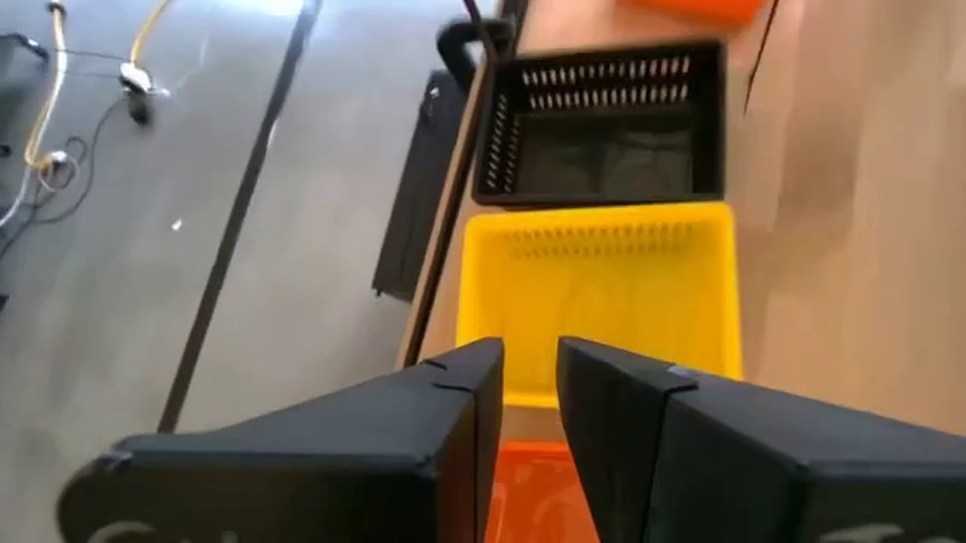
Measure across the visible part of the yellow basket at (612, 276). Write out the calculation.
Physical size: about 16.1 cm
Edges: (459, 314), (738, 297)
Size in the image = sqrt((738 - 459)^2 + (314 - 297)^2) = 280 px
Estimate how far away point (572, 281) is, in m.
0.344
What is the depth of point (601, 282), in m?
0.338
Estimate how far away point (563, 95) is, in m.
0.385
